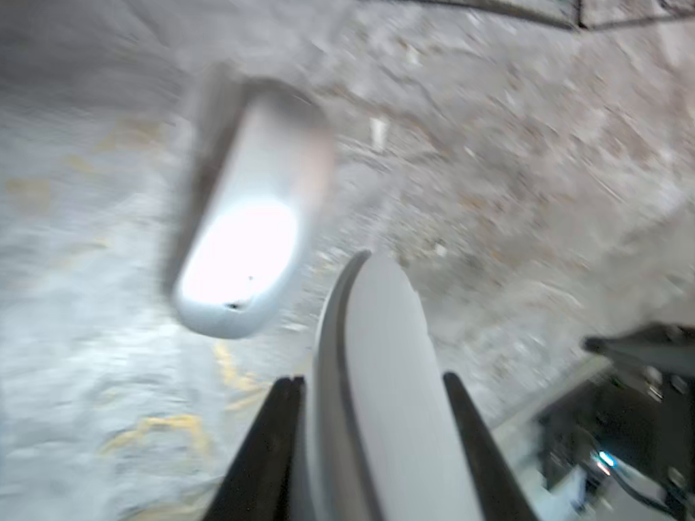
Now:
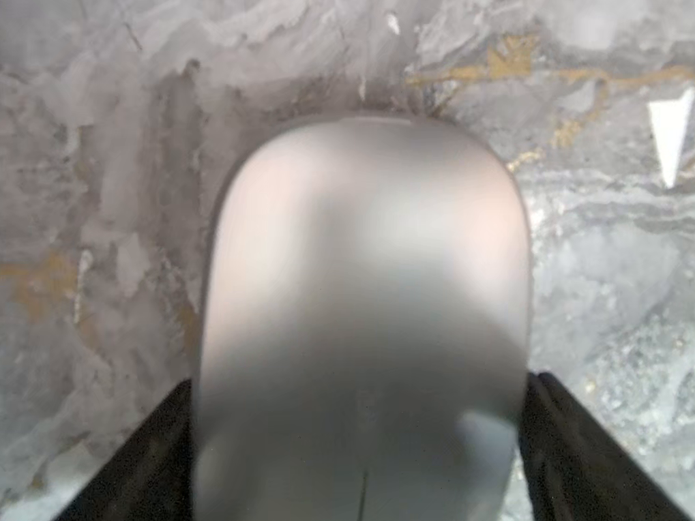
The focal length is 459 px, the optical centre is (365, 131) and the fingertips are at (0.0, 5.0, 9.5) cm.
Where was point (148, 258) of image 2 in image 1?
[191, 133]
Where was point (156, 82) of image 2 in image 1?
[215, 62]
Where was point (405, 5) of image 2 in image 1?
[305, 63]
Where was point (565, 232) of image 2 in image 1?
[343, 161]
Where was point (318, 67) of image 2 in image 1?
[275, 75]
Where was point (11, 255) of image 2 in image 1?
[133, 117]
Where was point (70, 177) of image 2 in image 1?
[170, 90]
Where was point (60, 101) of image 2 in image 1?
[178, 59]
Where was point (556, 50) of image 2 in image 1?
[348, 93]
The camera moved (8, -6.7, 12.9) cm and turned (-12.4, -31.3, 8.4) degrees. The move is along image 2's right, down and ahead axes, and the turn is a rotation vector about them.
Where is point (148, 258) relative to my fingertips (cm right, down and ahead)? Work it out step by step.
In image 1: (191, 133)
Lens distortion: small
With the camera's turn undone = (191, 133) rotated by (12.4, 31.3, -8.4) degrees = (444, 39)
Parallax in x = 444 - 148 = 296 px
Pixels from centre = 444 - 365 = 79 px
Depth = (focal length * move right - pixels from centre * move ahead) / parallax = (459 * 8 - 79 * 12.9) / 296 = (3672 - 1019.1) / 296 = 2652.9 / 296 = 9.0 cm
Right of the camera: about -4.2 cm
Down from the camera: about 2.3 cm
From the fingertips = (right, down, depth) - fingertips = (-4.2, 2.3, 9.0) - (0.0, 5.0, 9.5) = (-4.2, -2.7, -0.5) cm
Is that point where the fingertips would close? no
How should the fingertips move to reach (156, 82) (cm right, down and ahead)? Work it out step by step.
In image 1: (215, 62)
Lens distortion: small
With the camera's turn undone = (215, 62) rotated by (12.4, 31.3, -8.4) degrees = (455, -38)
Parallax in x = 455 - 156 = 299 px
Pixels from centre = 455 - 365 = 90 px
Depth = (focal length * move right - pixels from centre * move ahead) / parallax = (459 * 8 - 90 * 12.9) / 299 = (3672 - 1161) / 299 = 2511 / 299 = 8.4 cm
Right of the camera = (x - centre x) * depth / focal length = (156 - 365) * 8.4 / 459 = -3.8 cm
Down from the camera = (y - centre y) * depth / focal length = (82 - 131) * 8.4 / 459 = -0.9 cm
From the fingertips = (right, down, depth) - fingertips = (-3.8, -0.9, 8.4) - (0.0, 5.0, 9.5) = (-3.8, -5.9, -1.1) cm
Is that point where the fingertips would close? no
